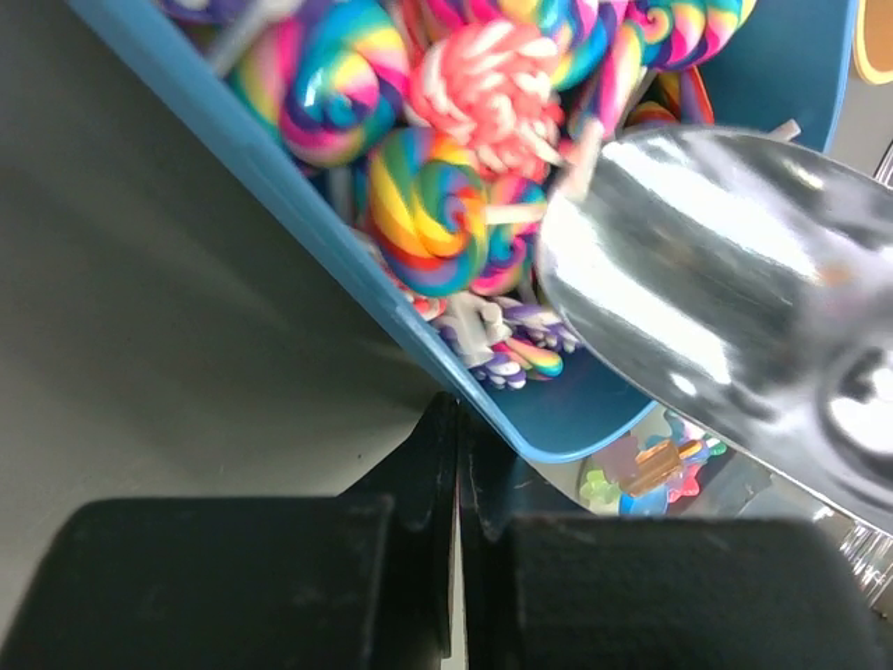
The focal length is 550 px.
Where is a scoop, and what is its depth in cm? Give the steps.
Location: (717, 264)
Edges: (689, 417), (842, 164)
Apparent span = √((842 − 689)² + (417 − 164)²) = 296 px
Actual span ≈ 5.6 cm
Distance = focal length × actual span ÷ apparent span = 550 × 5.6 ÷ 296 = 10.4 cm
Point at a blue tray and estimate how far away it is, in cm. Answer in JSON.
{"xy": [563, 419], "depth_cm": 12.0}
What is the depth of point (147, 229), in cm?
8.5
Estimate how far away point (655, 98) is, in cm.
11.8
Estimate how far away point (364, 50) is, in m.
0.073
